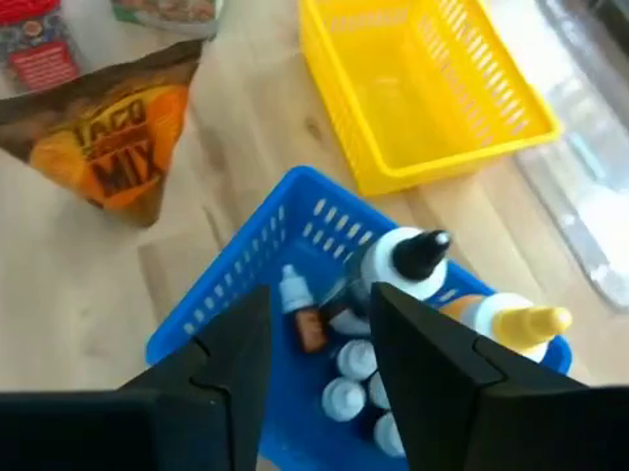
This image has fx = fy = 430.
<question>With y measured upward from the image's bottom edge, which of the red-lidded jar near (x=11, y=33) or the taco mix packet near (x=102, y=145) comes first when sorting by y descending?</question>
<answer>the red-lidded jar</answer>
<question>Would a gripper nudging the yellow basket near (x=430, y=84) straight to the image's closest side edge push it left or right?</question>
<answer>right</answer>
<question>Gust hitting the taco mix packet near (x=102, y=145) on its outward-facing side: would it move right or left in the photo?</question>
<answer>right</answer>
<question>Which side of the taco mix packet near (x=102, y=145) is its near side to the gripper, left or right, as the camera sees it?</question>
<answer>right</answer>
